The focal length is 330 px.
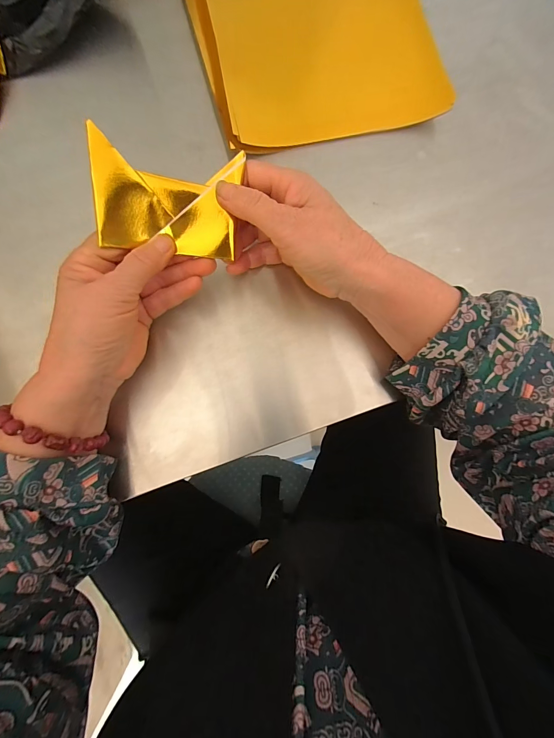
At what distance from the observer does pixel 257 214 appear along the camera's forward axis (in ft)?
0.74

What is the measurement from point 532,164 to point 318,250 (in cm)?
27.1

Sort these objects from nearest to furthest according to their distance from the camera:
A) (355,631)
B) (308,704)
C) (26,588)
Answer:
(308,704)
(26,588)
(355,631)

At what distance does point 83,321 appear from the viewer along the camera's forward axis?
0.21 metres

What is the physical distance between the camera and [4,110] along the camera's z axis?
0.32 meters

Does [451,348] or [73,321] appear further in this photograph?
[451,348]

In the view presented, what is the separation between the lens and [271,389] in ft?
0.95

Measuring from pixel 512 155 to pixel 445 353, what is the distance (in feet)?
0.79

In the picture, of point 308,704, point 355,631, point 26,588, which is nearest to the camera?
point 308,704

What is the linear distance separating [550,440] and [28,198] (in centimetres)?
49.6

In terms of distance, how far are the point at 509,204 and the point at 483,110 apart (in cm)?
10.4

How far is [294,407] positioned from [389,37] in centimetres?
36.7

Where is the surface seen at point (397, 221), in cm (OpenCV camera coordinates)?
(11.5, -14.0, 31.0)

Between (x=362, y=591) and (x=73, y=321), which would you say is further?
(x=362, y=591)

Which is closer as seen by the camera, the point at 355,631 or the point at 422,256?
the point at 422,256

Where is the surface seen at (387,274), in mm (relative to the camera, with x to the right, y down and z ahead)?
(77, -65, 226)

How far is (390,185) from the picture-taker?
0.32 metres

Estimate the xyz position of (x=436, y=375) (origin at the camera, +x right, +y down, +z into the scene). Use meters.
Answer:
(0.121, 0.005, 0.248)

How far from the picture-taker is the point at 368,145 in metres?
0.32

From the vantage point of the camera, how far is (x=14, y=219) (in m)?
0.31

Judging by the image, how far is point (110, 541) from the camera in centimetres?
27.6

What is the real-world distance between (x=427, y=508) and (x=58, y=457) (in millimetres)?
435

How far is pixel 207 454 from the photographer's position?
27.5 cm
